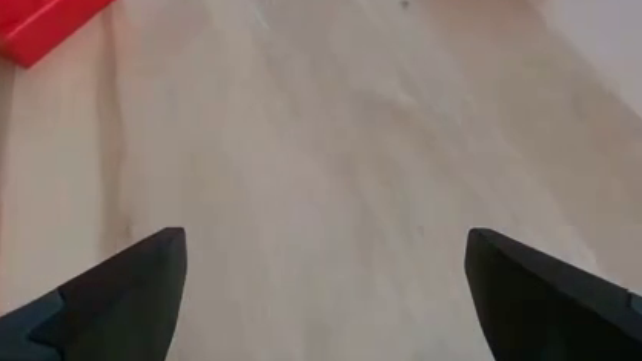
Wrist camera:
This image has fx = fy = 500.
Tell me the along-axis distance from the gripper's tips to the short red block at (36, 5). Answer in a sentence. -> In the pointing direction, the distance still to close between the jaws and the short red block at (36, 5) is 14.3 cm.
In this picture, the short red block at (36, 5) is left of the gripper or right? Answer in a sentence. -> Relative to the end effector, the short red block at (36, 5) falls on the left.
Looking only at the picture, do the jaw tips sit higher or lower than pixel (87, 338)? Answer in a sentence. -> The jaw tips are higher in the picture.
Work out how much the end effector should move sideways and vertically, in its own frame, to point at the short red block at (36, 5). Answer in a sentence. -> The gripper should go 12.3 cm to the left and 4.3 cm up.
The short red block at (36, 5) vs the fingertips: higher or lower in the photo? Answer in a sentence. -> In the photo, the short red block at (36, 5) appears higher than the fingertips.
